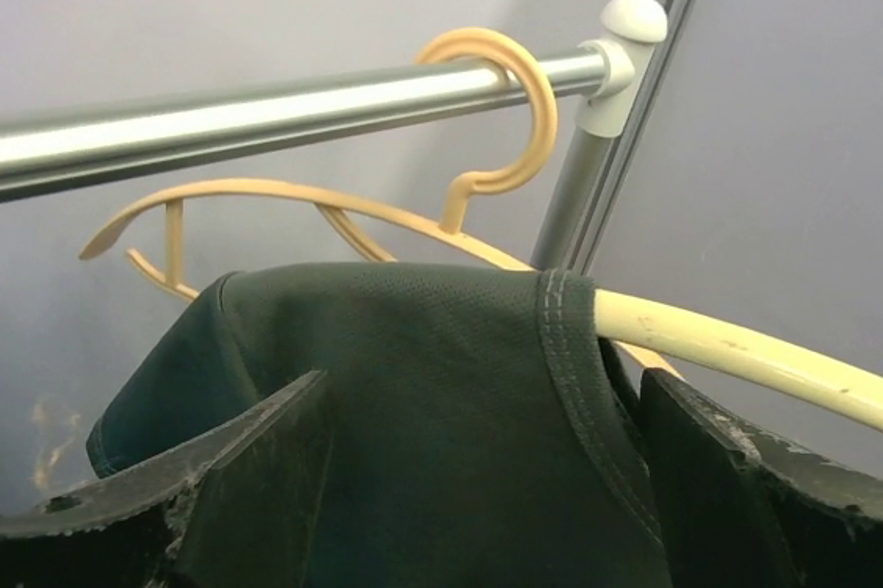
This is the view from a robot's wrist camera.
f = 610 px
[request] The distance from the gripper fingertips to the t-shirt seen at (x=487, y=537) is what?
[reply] 4.4 cm
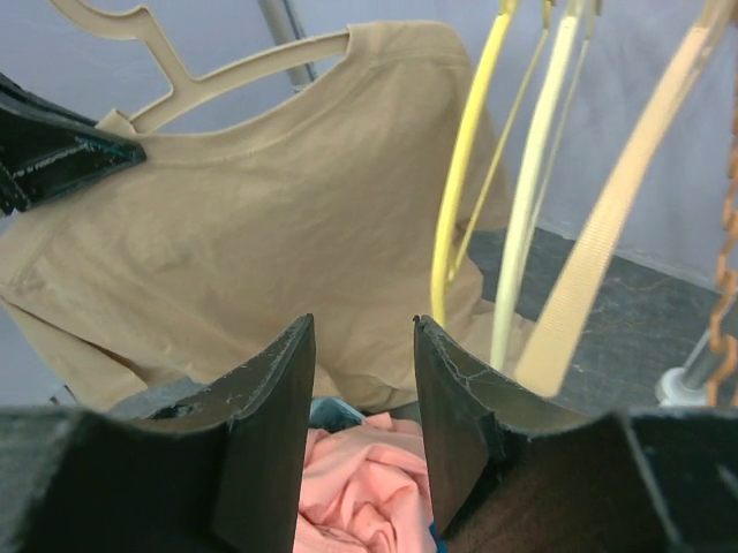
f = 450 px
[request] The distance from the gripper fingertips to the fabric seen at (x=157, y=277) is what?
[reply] 28.9 cm
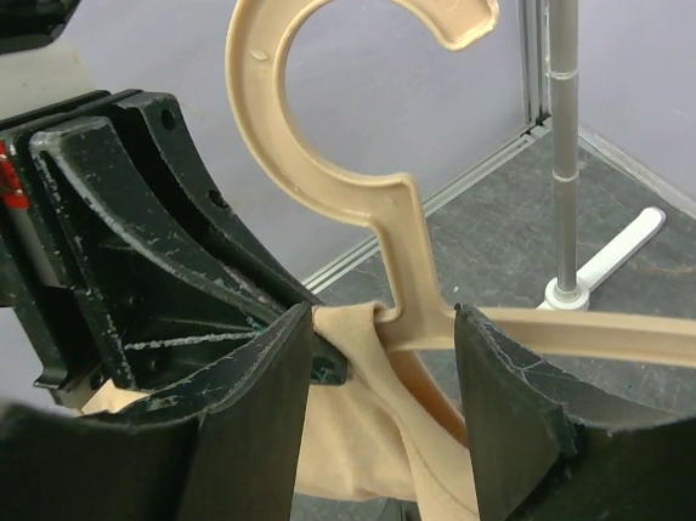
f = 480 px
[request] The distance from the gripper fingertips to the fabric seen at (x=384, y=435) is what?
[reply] 7.7 cm
